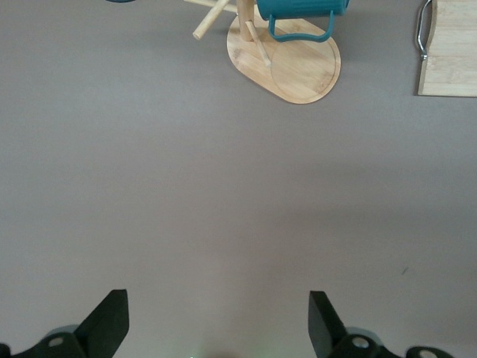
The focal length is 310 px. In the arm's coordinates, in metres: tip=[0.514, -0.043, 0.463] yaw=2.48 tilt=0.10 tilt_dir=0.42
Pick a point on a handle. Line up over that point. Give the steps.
Handle: pixel (279, 37)
Going straight down, the gripper lands at: (243, 184)
Error right in the image ≈ 0.056 m
Error up in the image ≈ 0.221 m
Image right, in the arm's axes = (cos(yaw), sin(yaw)) = (cos(2.48), sin(2.48)) = (-0.789, 0.614)
Image up, in the arm's axes = (-sin(yaw), cos(yaw)) = (-0.614, -0.789)
Move = error right × image right + error up × image up = 0.056 × (-0.789, 0.614) + 0.221 × (-0.614, -0.789) = (-0.180, -0.140) m
New position = tip + move = (0.514, -0.043) + (-0.180, -0.140) = (0.334, -0.183) m
Distance to move = √((-0.180)² + (-0.140)²) = 0.228 m
Lined up already (within 0.02 m)? 0.228 ≥ 0.02, so no
